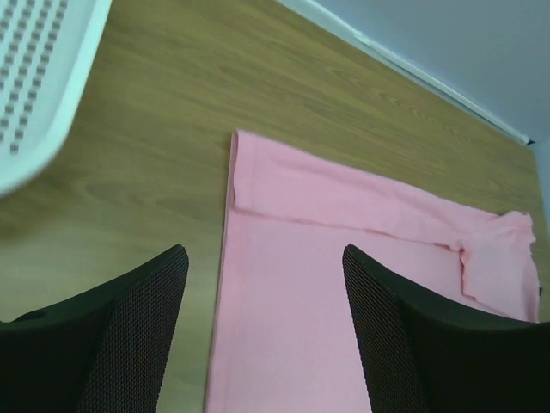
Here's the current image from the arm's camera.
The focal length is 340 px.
(1) Measure the straight-line distance from the surface at (196,57) to the surface at (143,164). I need it in cm.
Solution: I'd say 14.0 centimetres.
(2) When you look at this picture and think about how far things are from the camera, which would you say is nearer, the surface at (190,332) or the surface at (261,25)?
Solution: Closer: the surface at (190,332)
(3) Where along the depth axis is the surface at (143,164), counting from the camera (cm)?
Solution: About 30.5 centimetres from the camera.
(4) how far apart the surface at (120,376) and the surface at (190,332)
I need it in cm.
Solution: Somewhere around 21.6 centimetres.
(5) How far into the scene is the surface at (120,376), counting from the camera (cm)?
Solution: 8.8 centimetres, roughly.
(6) In this image, is the surface at (149,14) over 60 centimetres away from the camera? Answer yes or no.
Solution: No.
(7) Where along the depth axis is the surface at (196,57), counting from the camera (cm)?
Solution: It's roughly 36.1 centimetres from the lens.
